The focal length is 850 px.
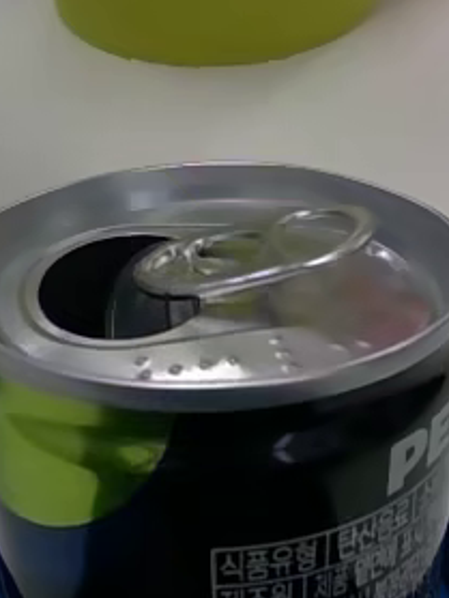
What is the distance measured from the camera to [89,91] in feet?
1.13

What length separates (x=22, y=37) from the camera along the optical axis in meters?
0.38

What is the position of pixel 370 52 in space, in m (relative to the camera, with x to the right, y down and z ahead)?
(0.062, -0.105, 0.354)

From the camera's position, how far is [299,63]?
35.0 cm

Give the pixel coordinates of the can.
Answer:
(224, 500)

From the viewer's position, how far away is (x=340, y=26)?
361 millimetres

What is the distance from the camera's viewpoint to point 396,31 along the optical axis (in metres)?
0.36

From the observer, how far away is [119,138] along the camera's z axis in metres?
0.32

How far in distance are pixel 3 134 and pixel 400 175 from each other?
153mm

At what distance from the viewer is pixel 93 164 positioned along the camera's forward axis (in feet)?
1.01

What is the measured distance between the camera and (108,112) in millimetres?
333

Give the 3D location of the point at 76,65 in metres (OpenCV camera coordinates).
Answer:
(-0.064, -0.101, 0.360)
